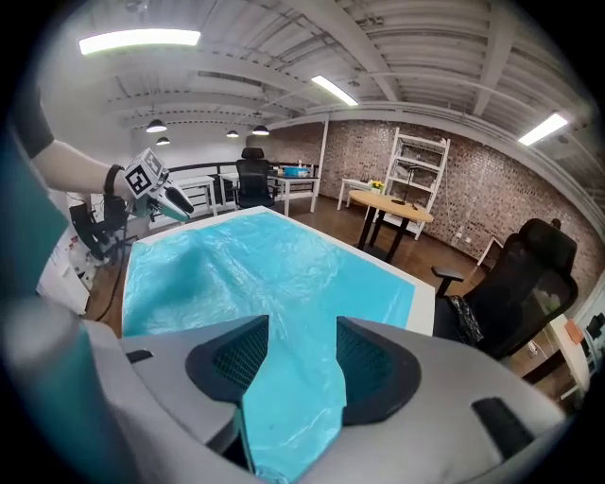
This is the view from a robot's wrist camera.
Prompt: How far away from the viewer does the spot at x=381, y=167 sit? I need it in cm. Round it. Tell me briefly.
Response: Measured from the camera, the spot at x=381, y=167 is 297 centimetres away.

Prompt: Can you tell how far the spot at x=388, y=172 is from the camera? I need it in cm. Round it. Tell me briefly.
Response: The estimated depth of the spot at x=388, y=172 from the camera is 236 centimetres.

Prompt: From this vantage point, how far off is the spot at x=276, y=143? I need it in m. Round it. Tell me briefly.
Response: The spot at x=276, y=143 lies at roughly 4.98 metres from the camera.

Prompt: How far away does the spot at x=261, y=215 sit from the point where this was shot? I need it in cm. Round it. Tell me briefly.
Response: Along the camera's viewing axis, the spot at x=261, y=215 is 62 centimetres out.

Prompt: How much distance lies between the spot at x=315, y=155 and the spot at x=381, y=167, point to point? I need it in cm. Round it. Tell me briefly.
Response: A string stretched from the spot at x=315, y=155 to the spot at x=381, y=167 would measure 213 centimetres.

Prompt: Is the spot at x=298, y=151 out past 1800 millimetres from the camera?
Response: Yes

